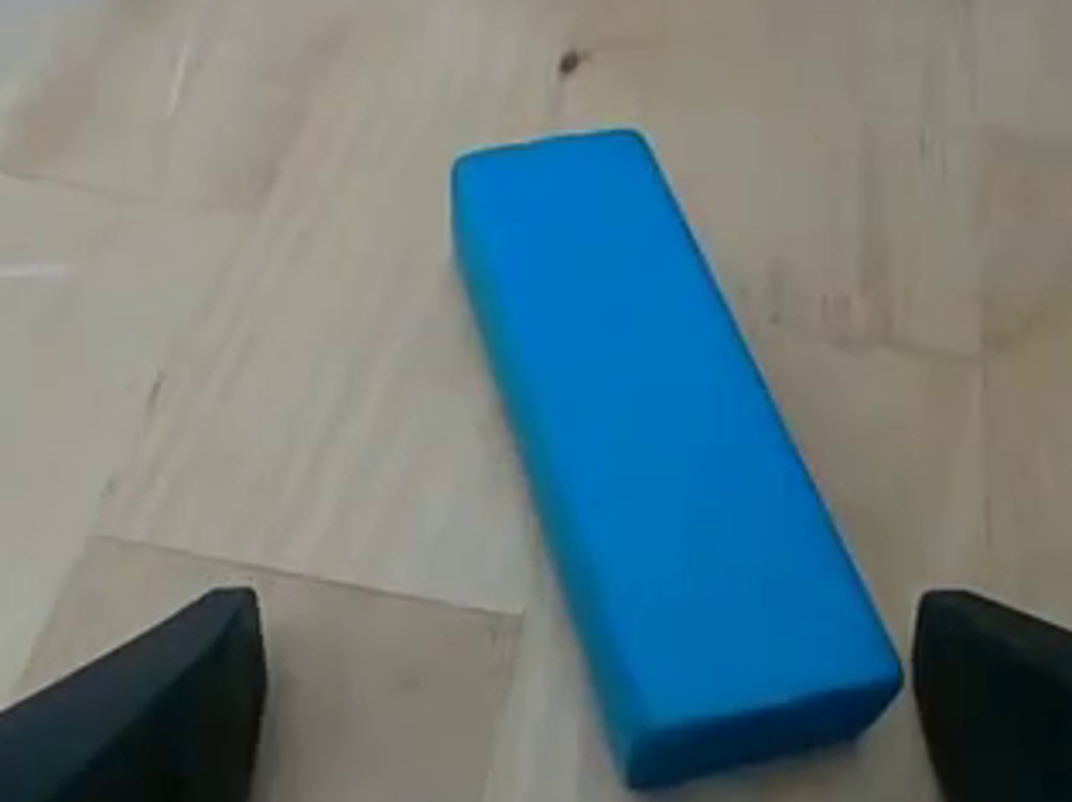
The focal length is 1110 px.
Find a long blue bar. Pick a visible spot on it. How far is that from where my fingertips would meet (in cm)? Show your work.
Where the fingertips would meet: at (579, 662), depth: about 11.0 cm
Long blue bar: at (667, 455), depth: about 10.8 cm
Ahead = object depth - fingertip depth = 10.8 - 11.0 = -0.2 cm
Right of the fingertips: about 0.8 cm
Down from the fingertips: about -2.0 cm
Straight-line distance = sqrt(ahead^2 + right^2 + down^2) = sqrt((-0.2)^2 + 0.8^2 + (-2.0)^2) = 2.2 cm
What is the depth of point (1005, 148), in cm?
15.5
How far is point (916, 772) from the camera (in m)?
0.104
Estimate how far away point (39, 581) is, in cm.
11.7
